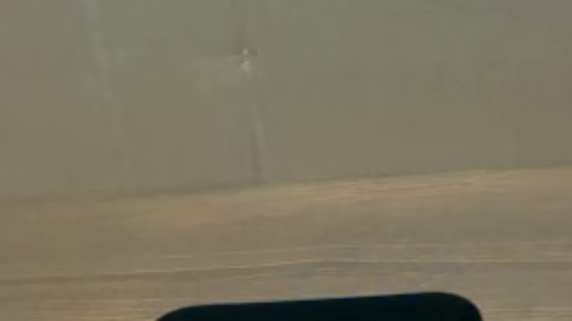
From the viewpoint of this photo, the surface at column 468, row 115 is 60.7 centimetres away.
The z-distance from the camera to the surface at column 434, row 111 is 61.0 centimetres.
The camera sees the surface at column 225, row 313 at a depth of 38.8 centimetres.
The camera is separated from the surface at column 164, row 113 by 65.2 centimetres.
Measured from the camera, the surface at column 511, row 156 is 61.4 centimetres away.
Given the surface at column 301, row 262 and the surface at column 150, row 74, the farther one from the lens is the surface at column 150, row 74.
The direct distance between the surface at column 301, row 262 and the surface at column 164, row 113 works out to 23.2 centimetres.
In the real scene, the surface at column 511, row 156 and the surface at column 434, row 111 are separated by 8.4 centimetres, point to point.
